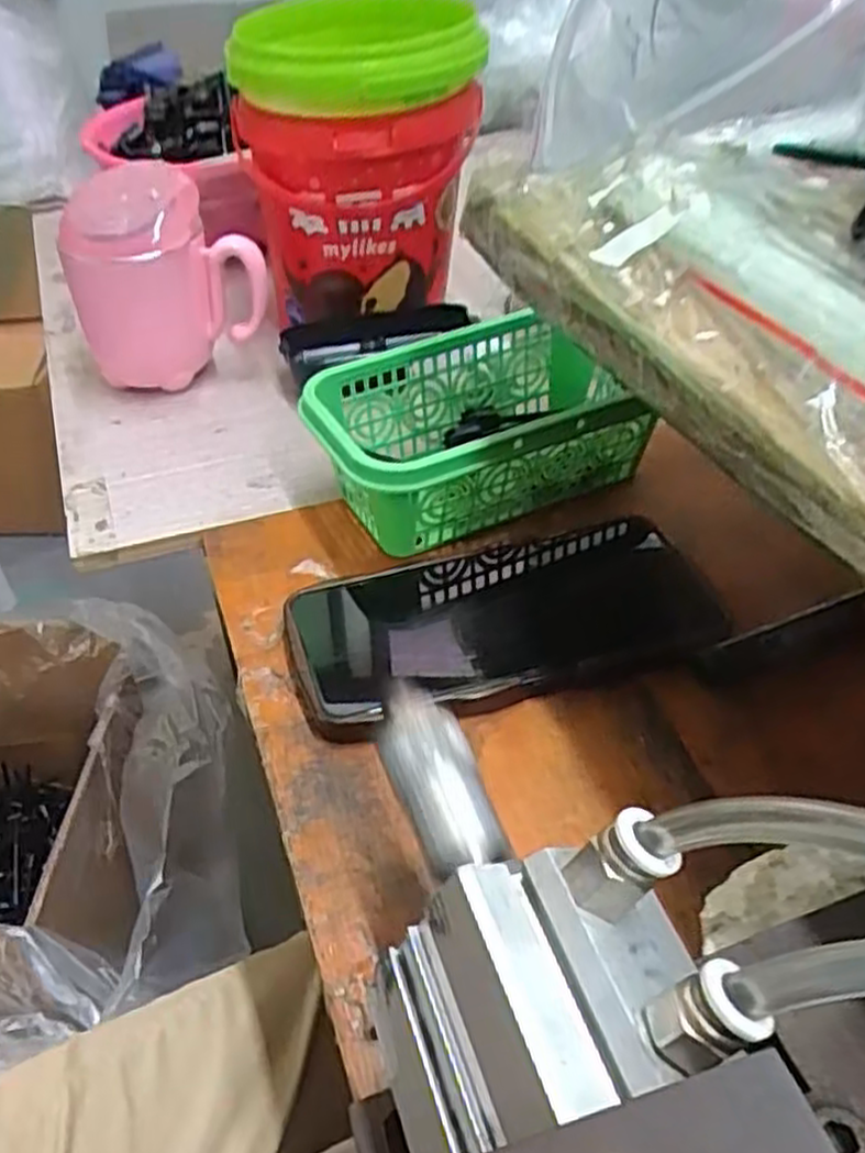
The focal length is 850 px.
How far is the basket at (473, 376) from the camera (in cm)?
39.4
